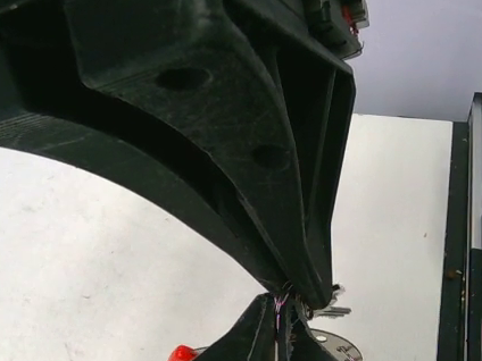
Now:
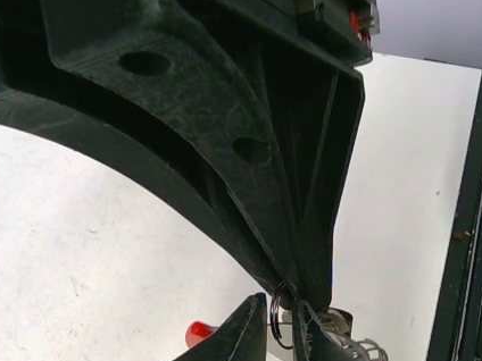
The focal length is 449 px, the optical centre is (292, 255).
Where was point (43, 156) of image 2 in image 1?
[37, 228]
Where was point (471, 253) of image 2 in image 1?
[464, 290]
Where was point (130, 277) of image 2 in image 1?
[125, 339]
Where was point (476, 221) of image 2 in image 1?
[466, 259]
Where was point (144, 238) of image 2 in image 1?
[139, 300]
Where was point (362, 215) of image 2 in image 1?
[353, 261]
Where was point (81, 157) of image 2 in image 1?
[74, 226]
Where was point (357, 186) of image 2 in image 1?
[346, 235]
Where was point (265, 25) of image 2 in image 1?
moved
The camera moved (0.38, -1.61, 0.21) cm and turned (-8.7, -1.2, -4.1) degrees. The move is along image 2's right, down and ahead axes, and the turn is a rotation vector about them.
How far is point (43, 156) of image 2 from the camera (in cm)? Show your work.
Same point in image 1: (37, 228)
Lens distortion: small
With the camera's turn undone = (37, 228) rotated by (8.7, 1.2, 4.1) degrees = (48, 141)
Parallax in y = 141 - 156 = -15 px
Pixels from centre = 141 - 255 = -114 px
Depth = (focal length × move down - pixels from centre × move ahead) / parallax = (449 × (-1.61) - (-114) × 0.21) / (-15) = (-722.89 - (-23.94)) / (-15) = -698.95 / (-15) = 46.6 cm
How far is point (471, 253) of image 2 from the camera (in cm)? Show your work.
Same point in image 1: (464, 290)
Lens distortion: small
With the camera's turn undone = (464, 290) rotated by (8.7, 1.2, 4.1) degrees = (474, 234)
Parallax in y = 234 - 253 = -19 px
Pixels from centre = 234 - 255 = -21 px
Depth = (focal length × move down - pixels from centre × move ahead) / parallax = (449 × (-1.61) - (-21) × 0.21) / (-19) = (-722.89 - (-4.41)) / (-19) = -718.48 / (-19) = 37.8 cm
